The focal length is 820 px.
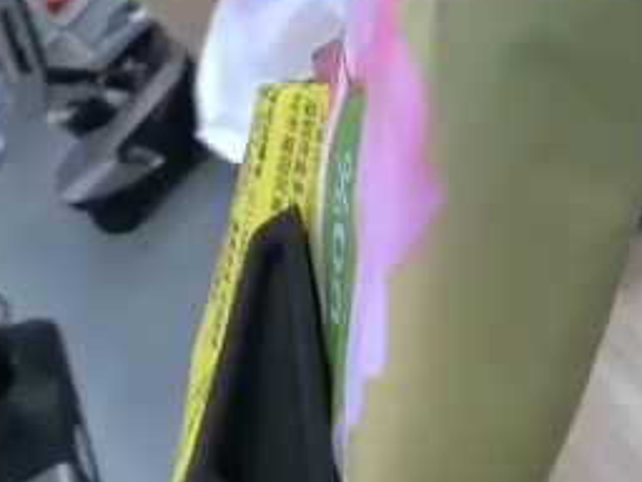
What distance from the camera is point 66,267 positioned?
104.54 inches

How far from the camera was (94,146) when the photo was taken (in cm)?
243.5

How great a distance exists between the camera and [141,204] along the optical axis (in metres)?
2.41

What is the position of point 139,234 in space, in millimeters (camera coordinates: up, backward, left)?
(21, -2498, 560)

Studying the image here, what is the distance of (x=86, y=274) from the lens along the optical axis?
2.56 metres

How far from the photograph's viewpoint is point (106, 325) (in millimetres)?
2346

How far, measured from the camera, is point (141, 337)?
7.255 feet

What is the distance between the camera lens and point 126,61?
2583 mm

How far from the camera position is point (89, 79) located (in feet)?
8.08

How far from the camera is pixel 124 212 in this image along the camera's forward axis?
7.866ft

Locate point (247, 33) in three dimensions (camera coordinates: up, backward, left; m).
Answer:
(0.171, -0.688, 0.062)
